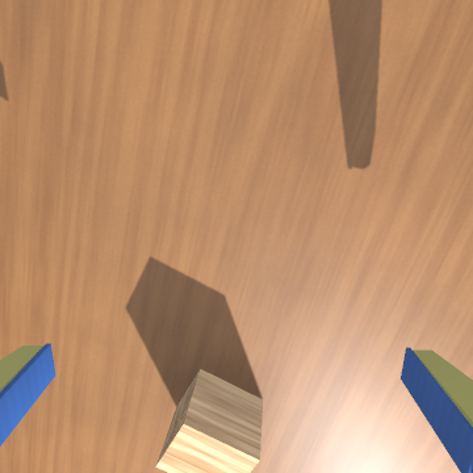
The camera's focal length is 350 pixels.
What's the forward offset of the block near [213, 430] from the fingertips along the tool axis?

1.2 cm.

